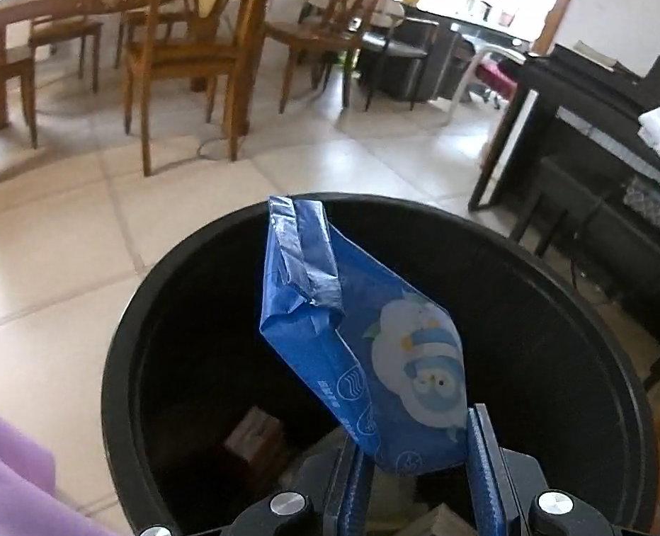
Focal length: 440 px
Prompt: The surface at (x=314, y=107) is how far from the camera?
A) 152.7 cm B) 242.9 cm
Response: B

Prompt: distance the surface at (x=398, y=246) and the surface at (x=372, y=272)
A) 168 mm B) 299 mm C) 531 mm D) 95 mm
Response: A

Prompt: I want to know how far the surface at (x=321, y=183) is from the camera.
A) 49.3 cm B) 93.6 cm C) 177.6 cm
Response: C

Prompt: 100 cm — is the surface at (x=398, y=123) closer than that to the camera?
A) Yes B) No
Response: B

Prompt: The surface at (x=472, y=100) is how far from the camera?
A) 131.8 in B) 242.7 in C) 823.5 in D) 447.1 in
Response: A

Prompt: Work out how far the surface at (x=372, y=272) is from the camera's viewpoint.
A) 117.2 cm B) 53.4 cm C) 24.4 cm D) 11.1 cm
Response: D

